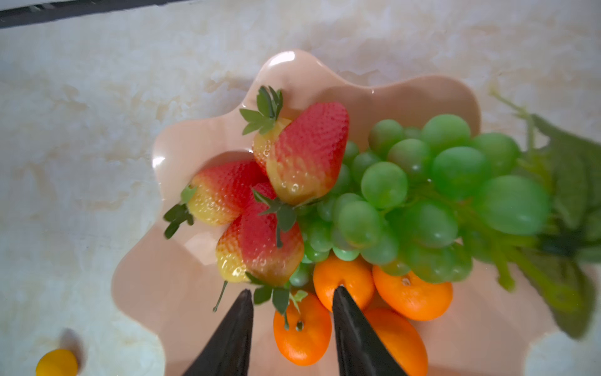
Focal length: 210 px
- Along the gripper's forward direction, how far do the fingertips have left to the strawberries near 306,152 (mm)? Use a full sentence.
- Moving straight along its axis, the tool tip reaches the level of the strawberries near 306,152 after 35 millimetres.
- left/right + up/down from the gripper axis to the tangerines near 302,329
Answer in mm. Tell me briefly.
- Shift 5 millimetres right and 60 millimetres down.
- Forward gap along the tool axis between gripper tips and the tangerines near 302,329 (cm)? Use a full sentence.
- The forward distance from the fingertips along the gripper's axis to the tangerines near 302,329 is 2.4 centimetres.
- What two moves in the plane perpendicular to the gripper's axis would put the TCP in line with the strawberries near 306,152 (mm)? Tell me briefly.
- Go 5 millimetres right and 54 millimetres up.
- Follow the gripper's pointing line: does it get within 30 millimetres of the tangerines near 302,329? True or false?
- false
